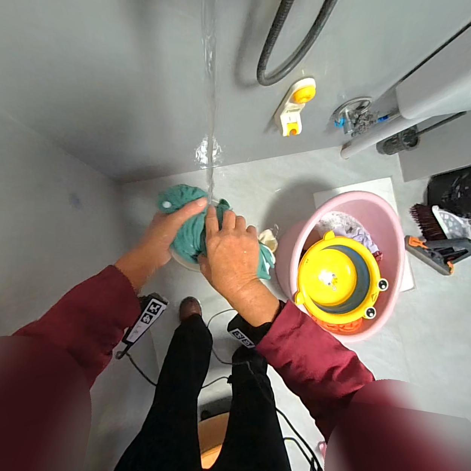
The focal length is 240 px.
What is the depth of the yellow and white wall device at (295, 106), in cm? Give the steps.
Edges: (307, 77), (284, 137)
True span ~ 16.4 cm
Span in pixels = sqrt((307 - 284)**2 + (137 - 77)**2) = 64 px
Distance from the camera = focal length * true span / span in pixels = 240 * 16.4 / 64 = 61.5 cm
